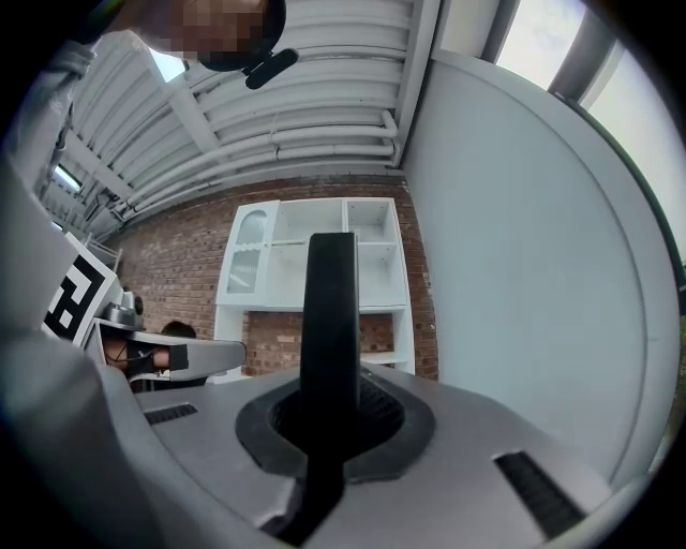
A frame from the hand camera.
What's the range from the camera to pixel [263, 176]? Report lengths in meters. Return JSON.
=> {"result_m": 1.361}
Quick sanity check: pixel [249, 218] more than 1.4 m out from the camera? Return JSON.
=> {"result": false}
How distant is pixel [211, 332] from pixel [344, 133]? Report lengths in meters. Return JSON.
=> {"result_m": 1.793}
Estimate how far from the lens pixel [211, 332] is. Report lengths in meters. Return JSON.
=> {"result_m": 0.978}
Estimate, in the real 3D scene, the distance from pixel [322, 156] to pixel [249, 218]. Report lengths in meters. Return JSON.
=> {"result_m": 0.883}
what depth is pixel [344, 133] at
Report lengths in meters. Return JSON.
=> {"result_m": 0.982}
